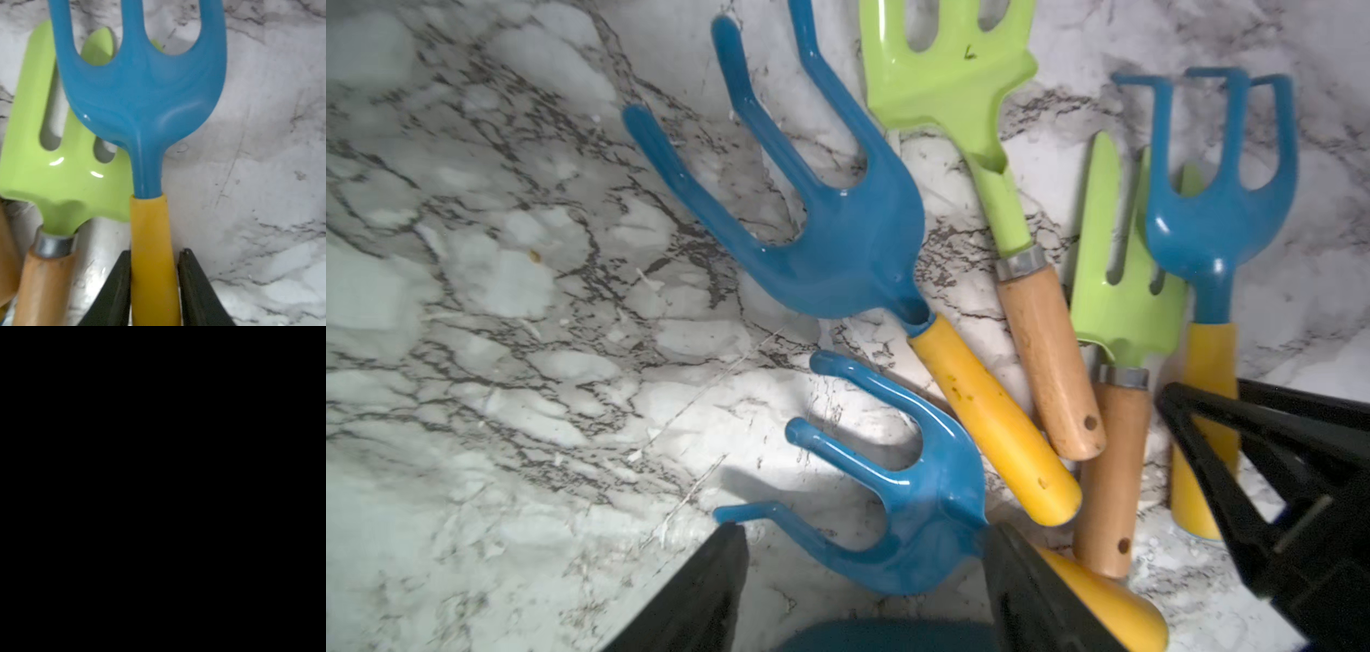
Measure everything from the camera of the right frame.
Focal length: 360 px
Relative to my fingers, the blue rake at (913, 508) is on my right.
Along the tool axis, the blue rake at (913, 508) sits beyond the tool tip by 0.04 m.
